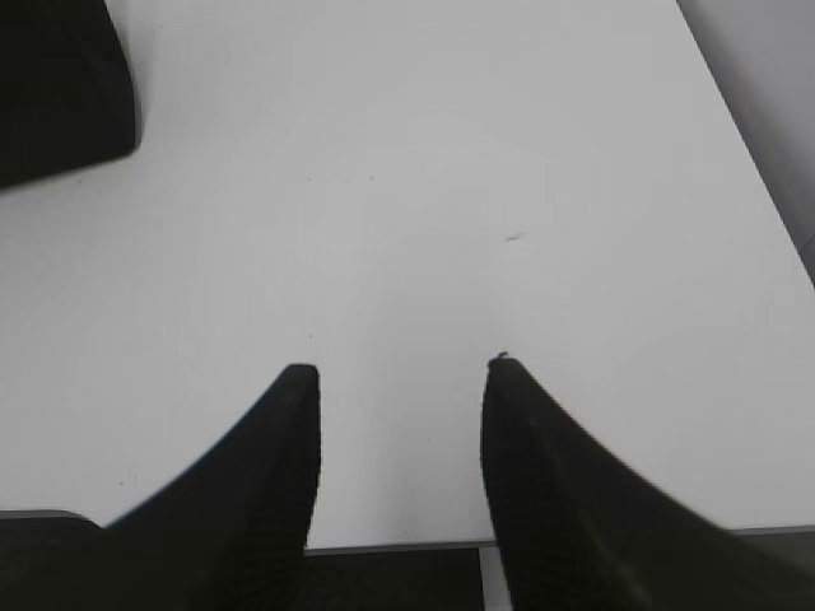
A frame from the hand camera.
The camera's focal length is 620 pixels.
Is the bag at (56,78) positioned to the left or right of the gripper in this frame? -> left
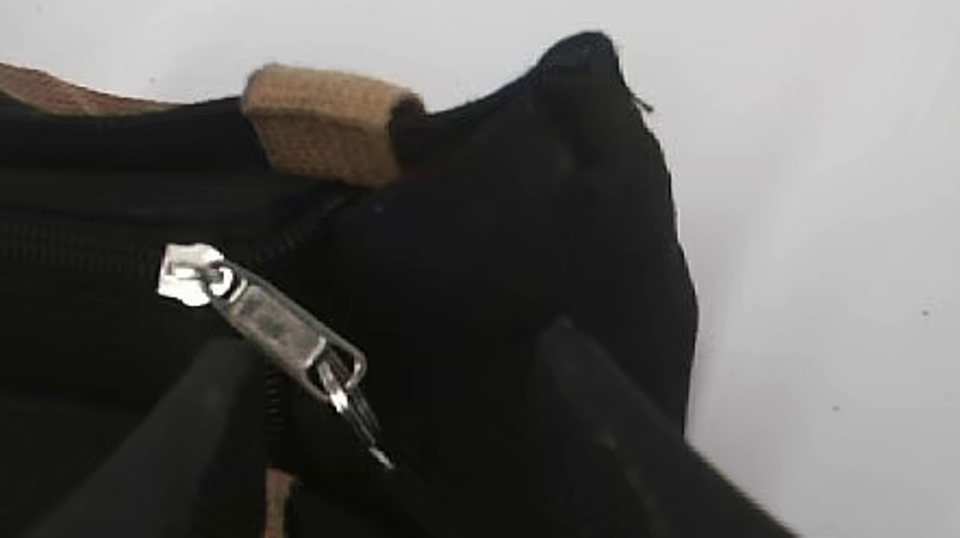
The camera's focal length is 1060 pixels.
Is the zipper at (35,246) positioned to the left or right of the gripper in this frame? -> left
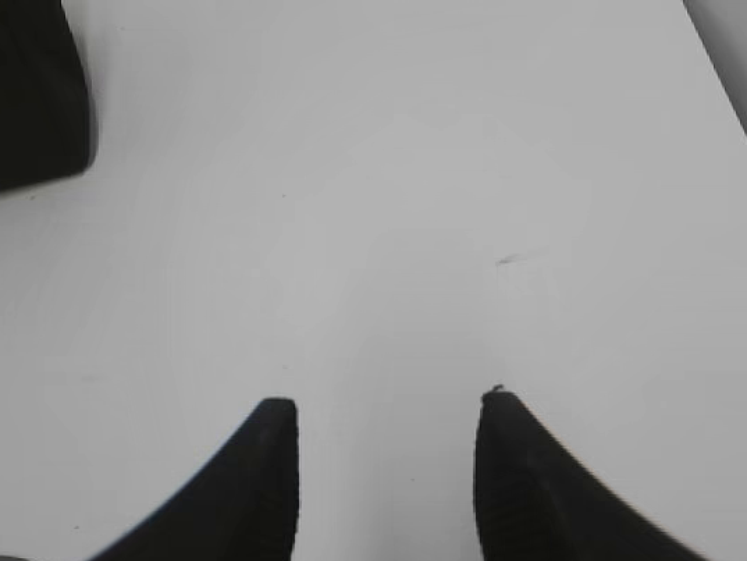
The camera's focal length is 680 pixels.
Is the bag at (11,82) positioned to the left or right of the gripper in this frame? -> left
